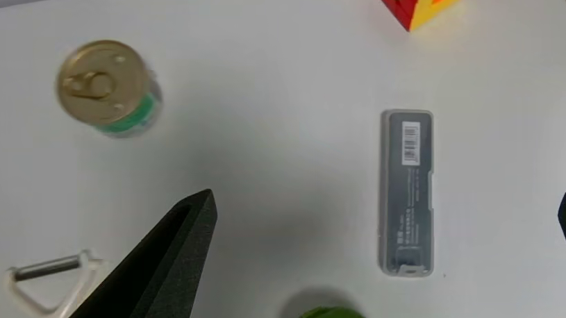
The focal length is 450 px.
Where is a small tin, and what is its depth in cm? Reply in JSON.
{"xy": [107, 89], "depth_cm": 33.1}
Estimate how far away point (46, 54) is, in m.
0.38
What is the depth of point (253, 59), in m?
0.38
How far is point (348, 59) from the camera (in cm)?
37.9
